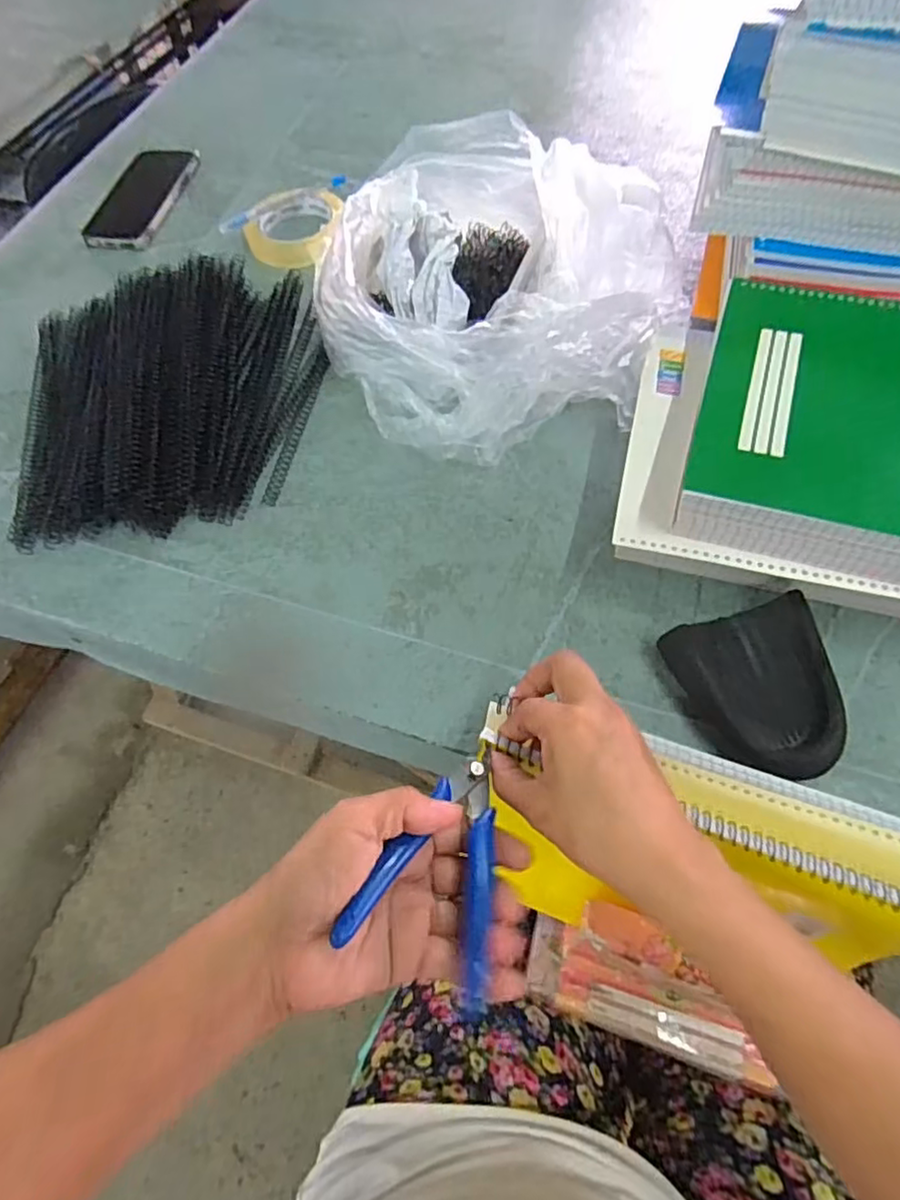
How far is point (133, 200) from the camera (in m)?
0.722
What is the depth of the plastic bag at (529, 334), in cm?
55.1
